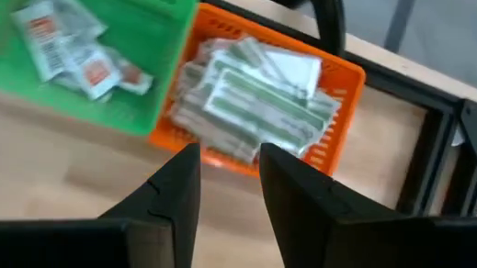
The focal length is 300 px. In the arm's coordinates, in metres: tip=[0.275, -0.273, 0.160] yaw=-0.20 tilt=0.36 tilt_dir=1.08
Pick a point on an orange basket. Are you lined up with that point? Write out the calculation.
Orange basket: pixel (217, 24)
Where the gripper would land: (201, 124)
Gap right in the image ~ 0.012 m
Gap up in the image ~ 0.080 m
Image right, in the arm's axes = (cos(yaw), sin(yaw)) = (cos(-0.20), sin(-0.20)) = (0.980, -0.199)
Image up, in the arm's axes = (-sin(yaw), cos(yaw)) = (0.199, 0.980)
Move = gap right * image right + gap up * image up = 0.012 * (0.980, -0.199) + 0.080 * (0.199, 0.980) = (0.028, 0.076) m
Goal = tip + move = (0.275, -0.273) + (0.028, 0.076) = (0.303, -0.197) m
Distance to move = sqrt(0.028**2 + 0.076**2) = 0.081 m
Lined up (within 0.02 m)? 0.081 >= 0.02, so no
